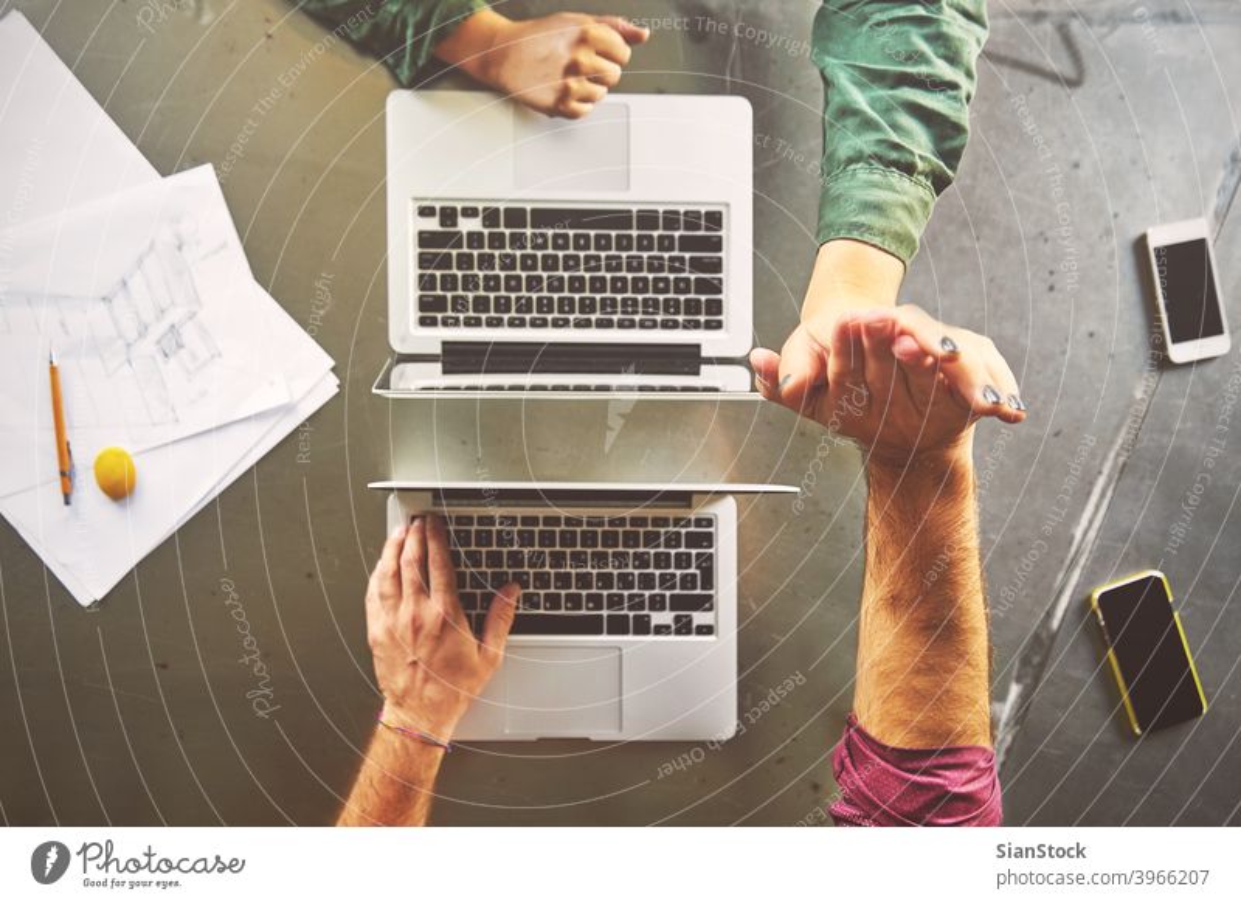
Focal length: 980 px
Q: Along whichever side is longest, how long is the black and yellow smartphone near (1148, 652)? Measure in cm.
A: 13.8
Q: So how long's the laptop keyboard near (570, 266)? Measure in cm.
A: 26.2
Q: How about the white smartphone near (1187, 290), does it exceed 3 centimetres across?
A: yes
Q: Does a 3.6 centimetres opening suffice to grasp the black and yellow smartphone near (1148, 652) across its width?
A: no
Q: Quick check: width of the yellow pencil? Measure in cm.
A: 0.7
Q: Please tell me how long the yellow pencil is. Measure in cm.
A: 13.0
